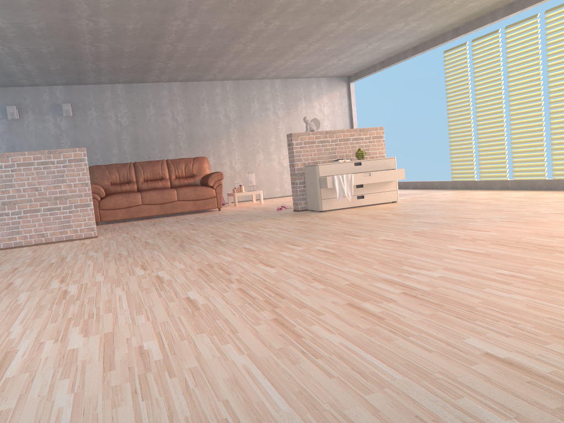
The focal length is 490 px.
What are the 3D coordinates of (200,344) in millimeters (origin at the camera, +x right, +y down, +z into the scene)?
(-290, 471, 1731)

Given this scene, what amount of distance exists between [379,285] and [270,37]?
5.47m

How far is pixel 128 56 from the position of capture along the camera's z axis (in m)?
7.25

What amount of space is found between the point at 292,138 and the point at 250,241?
2641 mm

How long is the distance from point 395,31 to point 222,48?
261 centimetres

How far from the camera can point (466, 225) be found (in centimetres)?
392

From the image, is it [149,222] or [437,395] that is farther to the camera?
[149,222]

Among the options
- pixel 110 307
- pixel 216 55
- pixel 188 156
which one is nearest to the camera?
pixel 110 307

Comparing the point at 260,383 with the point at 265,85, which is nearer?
the point at 260,383

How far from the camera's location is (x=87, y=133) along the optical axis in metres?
9.01

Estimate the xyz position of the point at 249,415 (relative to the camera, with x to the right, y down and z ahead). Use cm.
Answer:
(-8, 50, 119)

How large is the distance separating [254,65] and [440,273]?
7.04 metres

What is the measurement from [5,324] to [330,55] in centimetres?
735

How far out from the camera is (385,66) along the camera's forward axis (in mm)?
9327

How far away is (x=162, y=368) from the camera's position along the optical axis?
155 cm

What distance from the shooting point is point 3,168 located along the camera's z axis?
536 centimetres

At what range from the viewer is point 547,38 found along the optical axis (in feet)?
19.8

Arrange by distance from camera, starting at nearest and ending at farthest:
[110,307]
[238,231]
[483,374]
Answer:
[483,374], [110,307], [238,231]

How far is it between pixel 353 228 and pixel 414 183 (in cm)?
493

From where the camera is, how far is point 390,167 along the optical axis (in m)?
6.51

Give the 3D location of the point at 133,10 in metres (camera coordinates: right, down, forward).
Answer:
(-1.63, -2.20, 5.34)

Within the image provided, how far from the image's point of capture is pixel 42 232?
5524 millimetres

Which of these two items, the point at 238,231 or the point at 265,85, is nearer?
the point at 238,231
